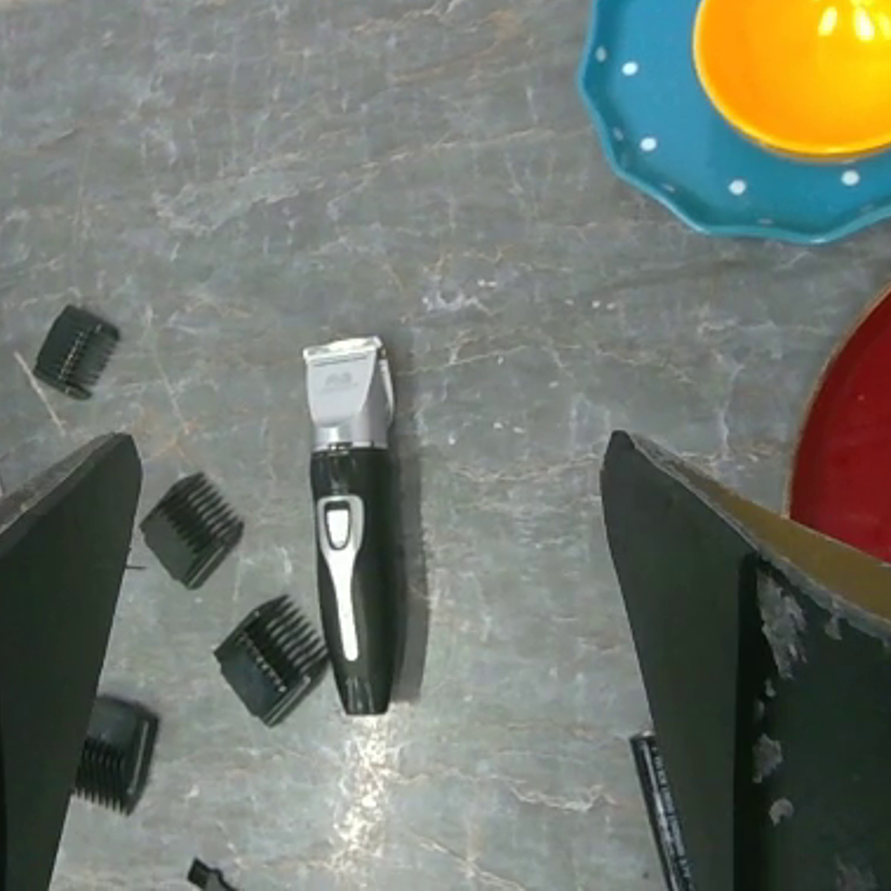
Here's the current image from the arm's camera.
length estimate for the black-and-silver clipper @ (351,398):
18.0 centimeters
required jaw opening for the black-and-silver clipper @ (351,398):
3.9 centimeters
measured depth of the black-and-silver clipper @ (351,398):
45.8 centimeters
